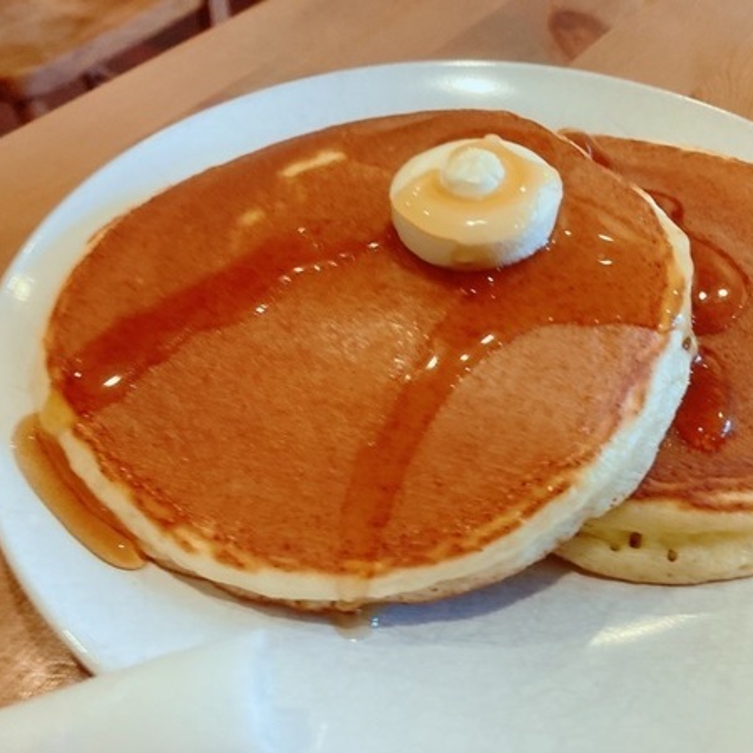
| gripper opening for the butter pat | 38 mm |
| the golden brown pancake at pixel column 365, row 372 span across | 139 mm |
